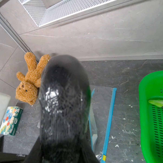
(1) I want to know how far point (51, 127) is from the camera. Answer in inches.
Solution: 2.3 in
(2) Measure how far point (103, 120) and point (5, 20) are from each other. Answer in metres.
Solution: 0.752 m
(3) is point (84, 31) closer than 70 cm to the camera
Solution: yep
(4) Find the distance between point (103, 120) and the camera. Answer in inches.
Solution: 15.1 in
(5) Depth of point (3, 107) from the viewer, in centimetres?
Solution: 7.1 cm
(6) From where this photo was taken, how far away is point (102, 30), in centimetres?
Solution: 43.2 cm
